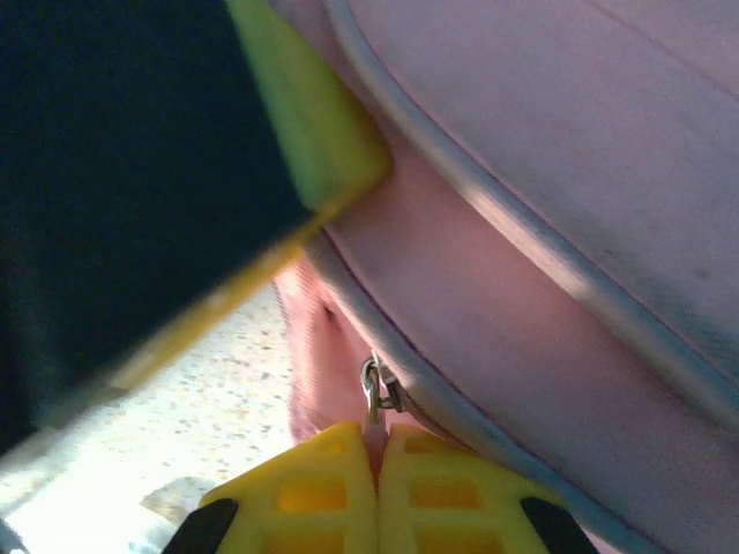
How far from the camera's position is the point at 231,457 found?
0.237 meters

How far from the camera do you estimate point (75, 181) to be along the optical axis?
0.153 feet

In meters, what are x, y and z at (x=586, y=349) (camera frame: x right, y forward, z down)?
(0.035, 0.074, 0.011)

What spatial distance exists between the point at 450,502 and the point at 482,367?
0.022 meters

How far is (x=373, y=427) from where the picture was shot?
0.284 feet

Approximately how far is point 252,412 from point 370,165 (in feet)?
0.631

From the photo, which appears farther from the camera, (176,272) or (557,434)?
(557,434)

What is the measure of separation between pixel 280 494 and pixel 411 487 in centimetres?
2.0

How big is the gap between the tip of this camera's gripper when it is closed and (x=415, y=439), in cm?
1.3

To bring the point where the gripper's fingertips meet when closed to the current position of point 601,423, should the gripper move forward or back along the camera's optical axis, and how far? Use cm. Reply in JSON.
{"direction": "back", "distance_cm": 1.9}

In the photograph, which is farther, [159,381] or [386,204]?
[159,381]

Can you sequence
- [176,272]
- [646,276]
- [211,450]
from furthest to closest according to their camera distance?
[211,450], [646,276], [176,272]

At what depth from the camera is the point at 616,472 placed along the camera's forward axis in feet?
0.240

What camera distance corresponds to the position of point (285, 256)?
62 millimetres

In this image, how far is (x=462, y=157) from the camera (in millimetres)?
76

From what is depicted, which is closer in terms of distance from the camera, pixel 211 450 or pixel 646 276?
pixel 646 276

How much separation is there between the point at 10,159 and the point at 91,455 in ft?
0.936

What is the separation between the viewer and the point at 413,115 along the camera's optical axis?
0.078 meters

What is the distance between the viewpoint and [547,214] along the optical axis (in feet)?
0.240

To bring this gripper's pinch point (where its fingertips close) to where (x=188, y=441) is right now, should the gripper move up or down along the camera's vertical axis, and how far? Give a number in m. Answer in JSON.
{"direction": "down", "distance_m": 0.053}

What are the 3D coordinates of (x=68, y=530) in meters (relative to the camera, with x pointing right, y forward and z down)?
(-0.184, 0.272, 0.151)

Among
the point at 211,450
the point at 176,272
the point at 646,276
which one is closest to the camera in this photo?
the point at 176,272

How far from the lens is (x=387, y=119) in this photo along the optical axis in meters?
0.082

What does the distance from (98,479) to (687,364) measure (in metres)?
0.307

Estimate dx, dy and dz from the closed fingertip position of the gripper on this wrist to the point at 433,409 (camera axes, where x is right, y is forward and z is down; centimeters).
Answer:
(1.0, -1.4, -1.2)

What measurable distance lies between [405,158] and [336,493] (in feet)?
0.191

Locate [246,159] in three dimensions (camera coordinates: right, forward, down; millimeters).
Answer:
(-15, 55, -15)
